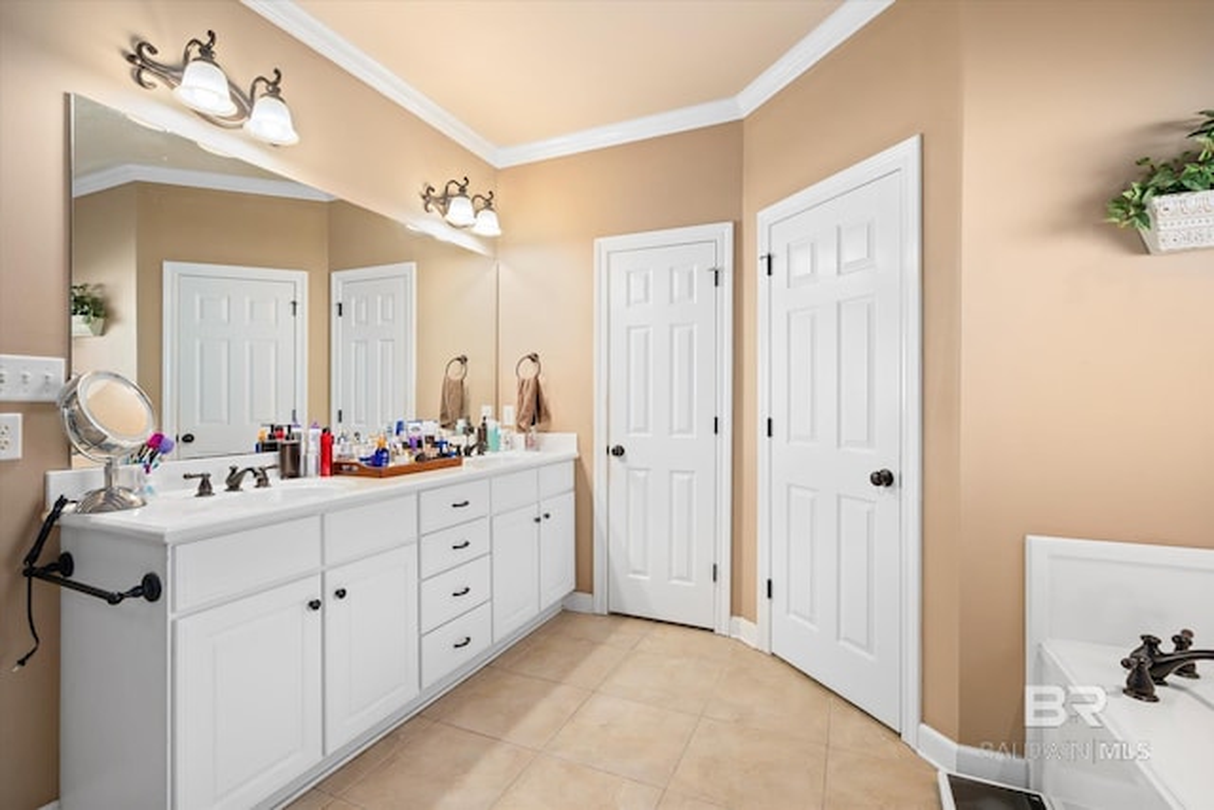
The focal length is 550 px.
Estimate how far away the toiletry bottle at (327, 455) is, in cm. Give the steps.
Endpoints: (327, 427), (326, 476)
True size ≈ 20.3 cm
Size in pixels = √((327 - 326)² + (476 - 427)²) = 49 px
Depth = focal length × true size / size in pixels = 550 × 20.3 / 49 = 227.9 cm
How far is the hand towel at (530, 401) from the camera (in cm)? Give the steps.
Endpoints: (528, 377), (533, 429)
True size ≈ 30.9 cm
Size in pixels = √((533 - 528)² + (429 - 377)²) = 52 px
Depth = focal length × true size / size in pixels = 550 × 30.9 / 52 = 326.8 cm
